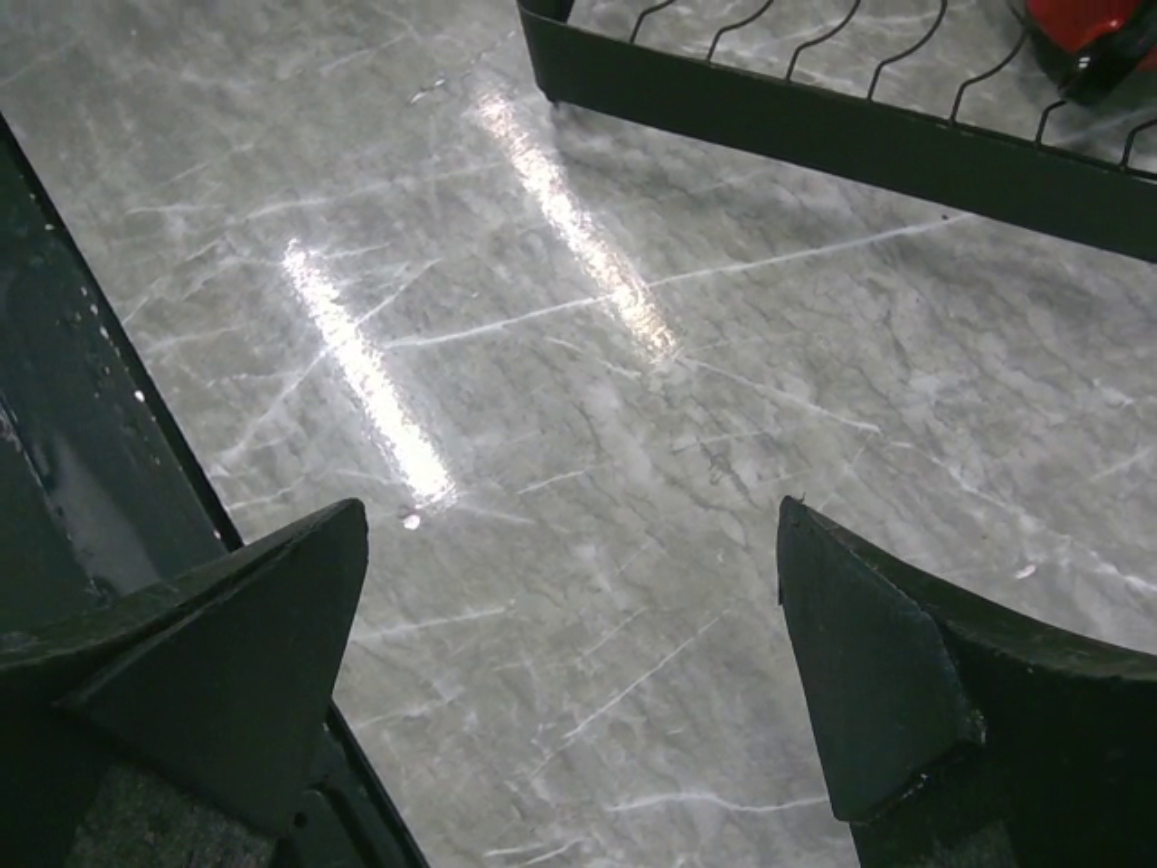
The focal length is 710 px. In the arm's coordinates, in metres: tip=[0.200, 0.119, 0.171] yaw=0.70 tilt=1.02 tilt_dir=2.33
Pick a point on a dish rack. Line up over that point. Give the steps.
Dish rack: pixel (1062, 170)
Spot straight below the gripper: (619, 527)
Gap right in the picture ≈ 0.165 m
Gap up in the picture ≈ 0.126 m
Picture right, in the arm's axes = (cos(yaw), sin(yaw)) = (cos(0.70), sin(0.70)) = (0.765, 0.644)
Picture up, in the arm's axes = (-sin(yaw), cos(yaw)) = (-0.644, 0.765)
Move = gap right × picture right + gap up × picture up = 0.165 × (0.765, 0.644) + 0.126 × (-0.644, 0.765) = (0.045, 0.203) m
Target = tip + move = (0.200, 0.119) + (0.045, 0.203) = (0.245, 0.322) m
Distance to move = √(0.045² + 0.203²) = 0.208 m
Lined up before the move (within 0.02 m)? 0.208 ≥ 0.02, so no
